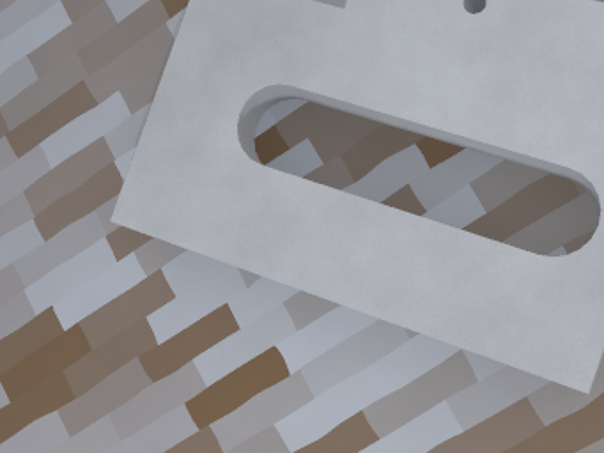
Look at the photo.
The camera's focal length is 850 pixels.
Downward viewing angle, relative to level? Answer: 71 deg
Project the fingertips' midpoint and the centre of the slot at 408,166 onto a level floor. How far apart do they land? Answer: 10 centimetres
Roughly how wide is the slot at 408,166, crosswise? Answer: 4 centimetres
